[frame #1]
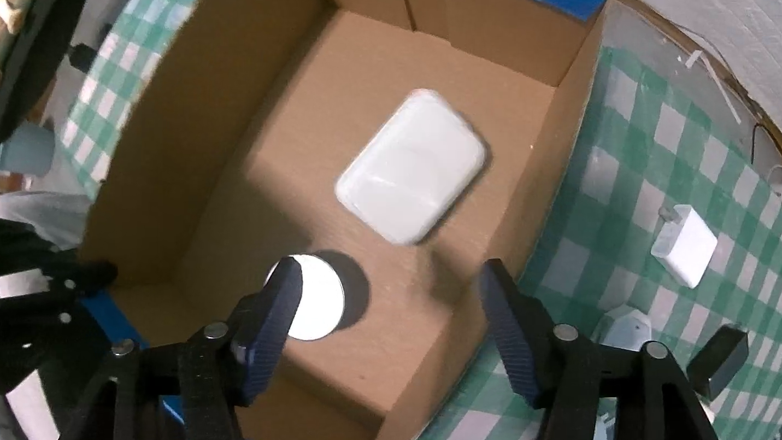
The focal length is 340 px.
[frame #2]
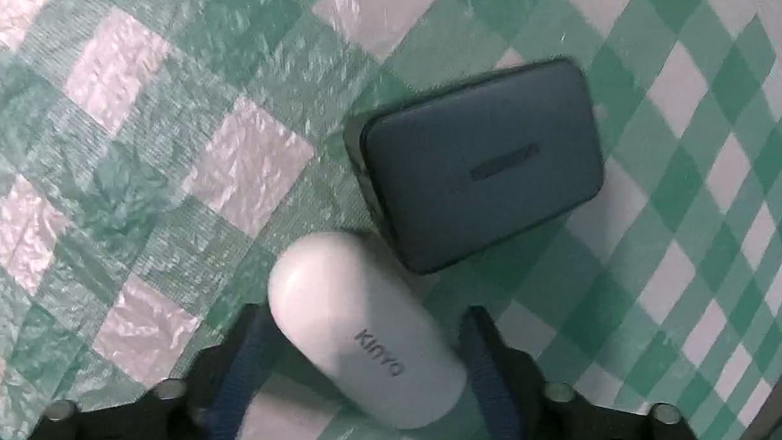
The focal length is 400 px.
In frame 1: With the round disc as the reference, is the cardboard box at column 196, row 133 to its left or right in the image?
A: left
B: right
A
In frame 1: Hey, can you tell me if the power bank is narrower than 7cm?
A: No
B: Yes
A
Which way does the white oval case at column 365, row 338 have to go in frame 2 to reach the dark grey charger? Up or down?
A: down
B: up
B
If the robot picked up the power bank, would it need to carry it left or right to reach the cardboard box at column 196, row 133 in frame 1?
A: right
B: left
B
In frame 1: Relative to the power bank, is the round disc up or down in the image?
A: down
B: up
A
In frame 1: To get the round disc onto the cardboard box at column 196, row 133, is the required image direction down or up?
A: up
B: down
A
